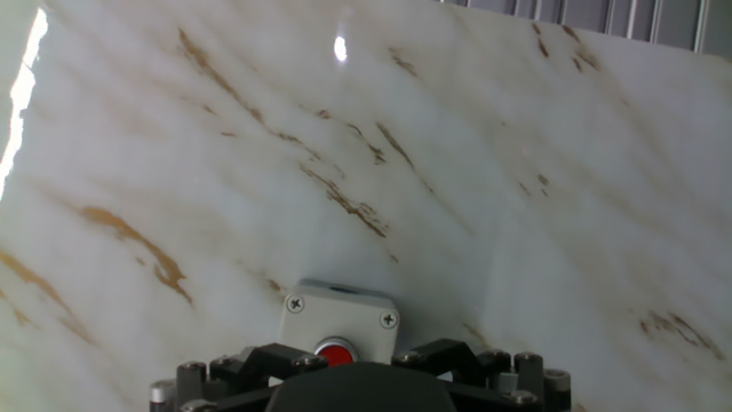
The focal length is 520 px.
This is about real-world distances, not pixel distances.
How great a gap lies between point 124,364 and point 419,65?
1.063 ft

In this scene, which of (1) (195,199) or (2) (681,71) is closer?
(1) (195,199)

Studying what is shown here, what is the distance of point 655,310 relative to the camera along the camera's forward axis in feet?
1.366

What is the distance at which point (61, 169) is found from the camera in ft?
1.297

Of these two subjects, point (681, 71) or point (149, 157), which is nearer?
point (149, 157)

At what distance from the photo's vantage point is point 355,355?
314 mm

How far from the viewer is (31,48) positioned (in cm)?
39.8

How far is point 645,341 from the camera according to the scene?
41.5cm

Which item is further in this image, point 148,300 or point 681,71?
point 681,71

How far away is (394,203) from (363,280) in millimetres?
66

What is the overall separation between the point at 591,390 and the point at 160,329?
0.339 meters

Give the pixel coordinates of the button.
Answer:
[334,350]

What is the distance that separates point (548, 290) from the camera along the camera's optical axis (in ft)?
1.353

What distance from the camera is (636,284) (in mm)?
416

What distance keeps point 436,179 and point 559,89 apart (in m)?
0.124

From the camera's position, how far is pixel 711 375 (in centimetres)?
41.6

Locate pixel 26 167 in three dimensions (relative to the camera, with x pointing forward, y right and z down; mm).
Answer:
(394, -260, -26)

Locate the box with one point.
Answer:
(342,311)

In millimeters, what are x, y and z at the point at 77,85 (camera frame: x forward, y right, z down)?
(399, -224, -89)
